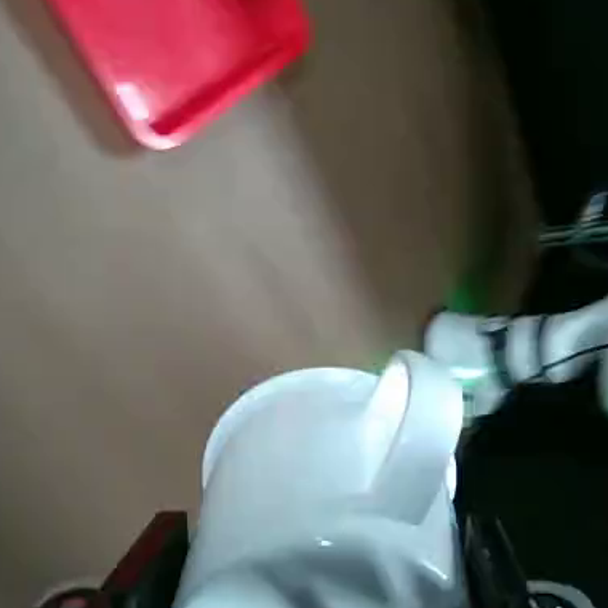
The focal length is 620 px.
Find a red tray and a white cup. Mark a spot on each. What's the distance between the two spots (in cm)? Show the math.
Red tray: pixel (176, 37), depth ≈ 66.6 cm
White cup: pixel (322, 597), depth ≈ 12.0 cm
Difference across the image ≈ 41.8 cm
Depth difference = 66.6 - 12.0 = 54.6 cm
Total distance = √(difference across the image² + depth difference²) = √(41.8² + 54.6²) = 68.8 cm
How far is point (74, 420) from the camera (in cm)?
55.0
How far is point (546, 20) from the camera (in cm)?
118.8
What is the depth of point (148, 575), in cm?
11.7
